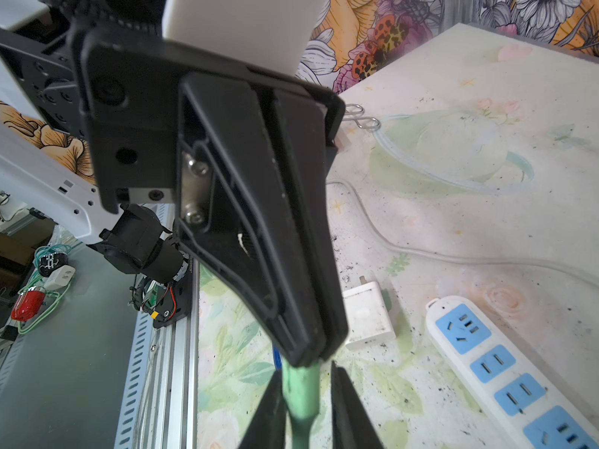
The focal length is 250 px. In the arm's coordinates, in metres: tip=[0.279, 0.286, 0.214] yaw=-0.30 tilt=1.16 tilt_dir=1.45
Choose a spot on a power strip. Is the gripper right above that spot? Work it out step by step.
Power strip: at (522, 401)
Going straight down, the gripper lands at: (389, 420)
Gap right in the image ~ 0.108 m
Gap up in the image ~ 0.008 m
Image right, in the arm's axes = (cos(yaw), sin(yaw)) = (cos(-0.30), sin(-0.30)) = (0.955, -0.296)
Image up, in the arm's axes = (-sin(yaw), cos(yaw)) = (0.296, 0.955)
Move = gap right * image right + gap up * image up = 0.108 * (0.955, -0.296) + 0.008 * (0.296, 0.955) = (0.106, -0.024) m
Target = tip + move = (0.279, 0.286) + (0.106, -0.024) = (0.385, 0.262) m
Distance to move = sqrt(0.106**2 + (-0.024)**2) = 0.109 m
Lined up (within 0.02 m)? 0.109 >= 0.02, so no
